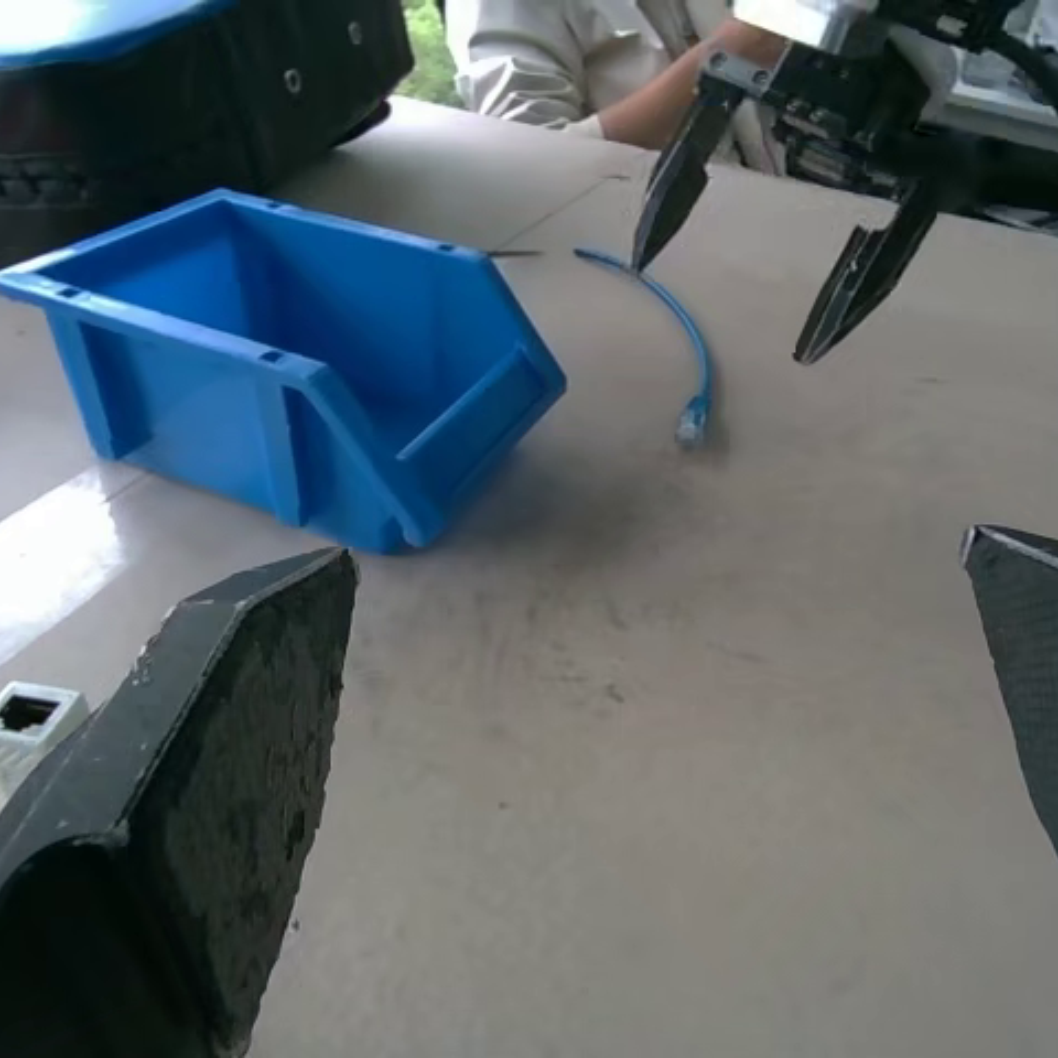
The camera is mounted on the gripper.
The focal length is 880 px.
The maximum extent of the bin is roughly 0.187m.
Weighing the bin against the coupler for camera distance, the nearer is the coupler.
